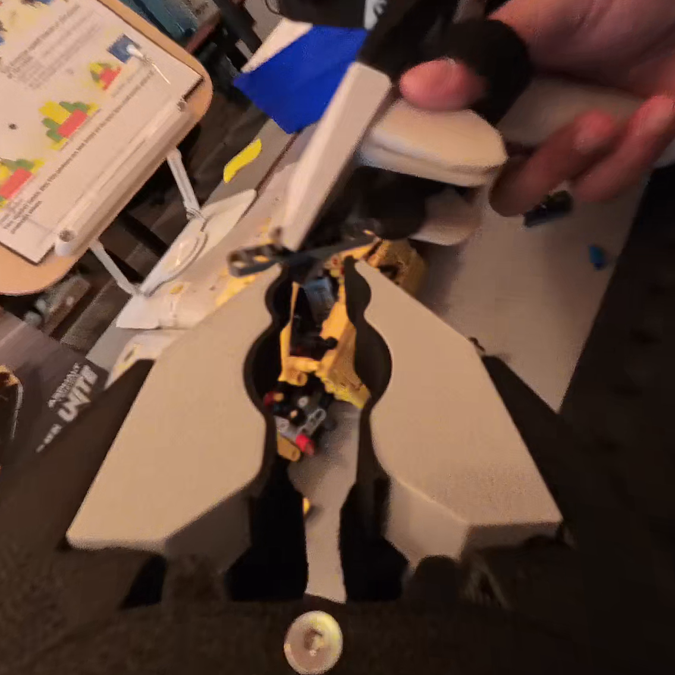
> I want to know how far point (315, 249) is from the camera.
Roughly 163 mm
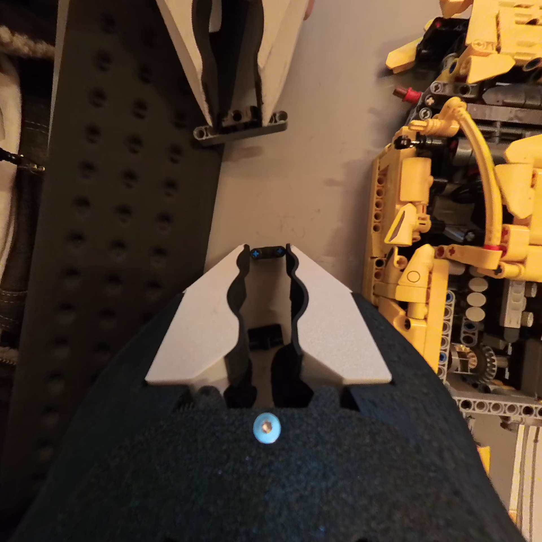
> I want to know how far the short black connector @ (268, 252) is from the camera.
Roughly 148 mm
